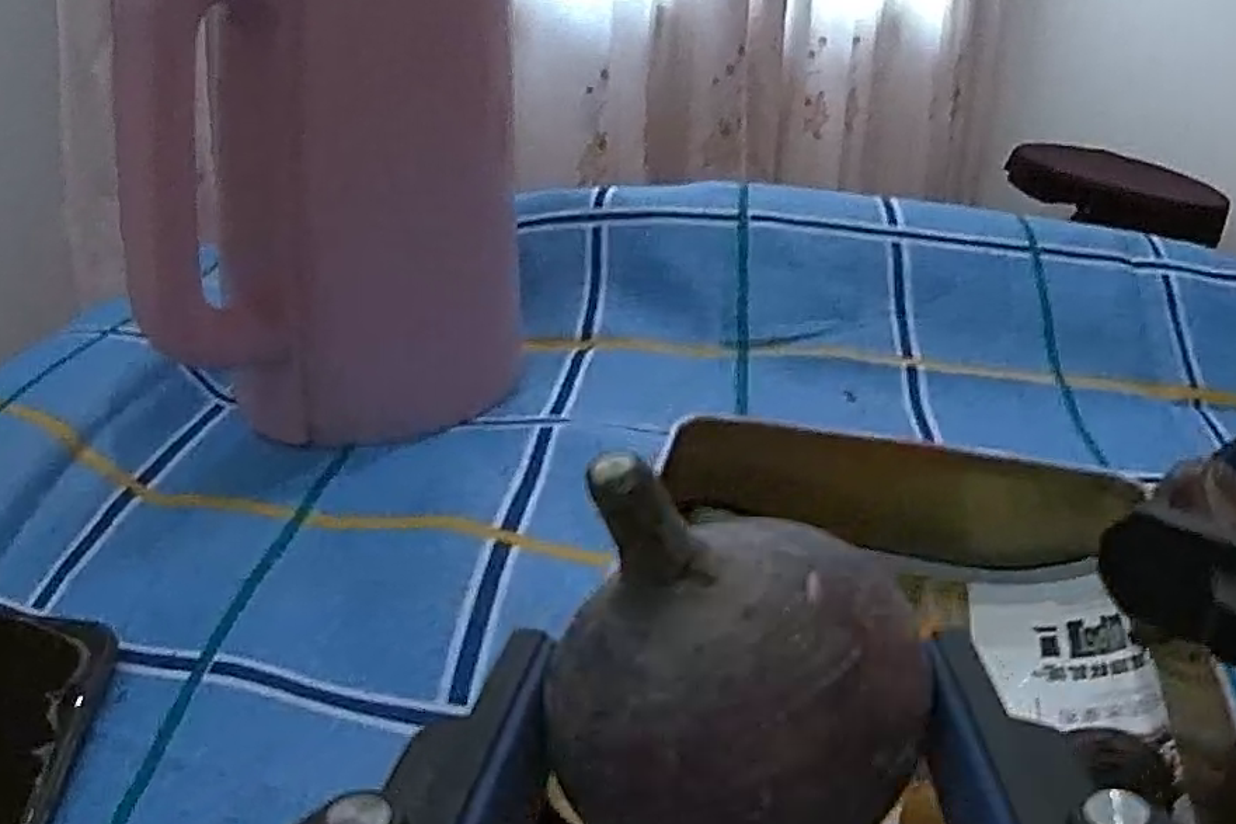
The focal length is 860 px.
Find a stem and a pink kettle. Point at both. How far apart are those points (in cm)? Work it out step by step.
Stem: pixel (657, 546), depth ≈ 9.4 cm
Pink kettle: pixel (368, 260), depth ≈ 29.2 cm
Difference across the image ≈ 14.8 cm
Depth difference = 29.2 - 9.4 = 19.8 cm
Total distance = sqrt(difference across the image^2 + depth difference^2) = sqrt(14.8^2 + 19.8^2) = 24.7 cm
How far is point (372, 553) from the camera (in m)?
0.257
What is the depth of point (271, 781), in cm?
17.5
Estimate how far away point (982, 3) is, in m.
2.143
